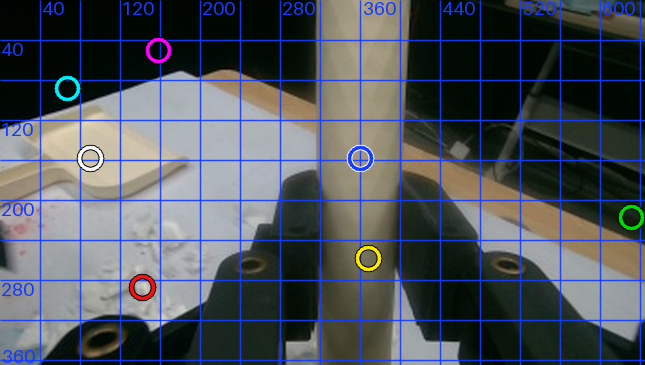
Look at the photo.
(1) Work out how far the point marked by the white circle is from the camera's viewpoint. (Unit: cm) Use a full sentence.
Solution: The distance from the camera to the point marked by the white circle is 43.4 centimetres.
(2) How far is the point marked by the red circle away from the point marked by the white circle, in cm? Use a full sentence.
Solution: A string stretched from the point marked by the red circle to the point marked by the white circle would measure 20.3 centimetres.
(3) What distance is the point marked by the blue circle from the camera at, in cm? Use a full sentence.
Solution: The image puts the point marked by the blue circle at a depth of 9.1 centimetres.
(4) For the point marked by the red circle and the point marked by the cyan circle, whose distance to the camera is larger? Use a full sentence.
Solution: Between the point marked by the red circle and the point marked by the cyan circle, the greater distance from the camera belongs to the point marked by the cyan circle.
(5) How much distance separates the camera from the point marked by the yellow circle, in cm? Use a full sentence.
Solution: The depth of the point marked by the yellow circle is 9.5 centimetres.
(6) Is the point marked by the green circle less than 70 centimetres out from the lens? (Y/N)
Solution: N
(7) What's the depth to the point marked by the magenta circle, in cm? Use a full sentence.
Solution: From where the picture was taken, the point marked by the magenta circle is about 107.2 centimetres away.
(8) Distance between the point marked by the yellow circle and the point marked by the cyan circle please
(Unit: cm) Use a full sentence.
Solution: Measured in 3D, the distance from the point marked by the yellow circle to the point marked by the cyan circle is 102.2 centimetres.
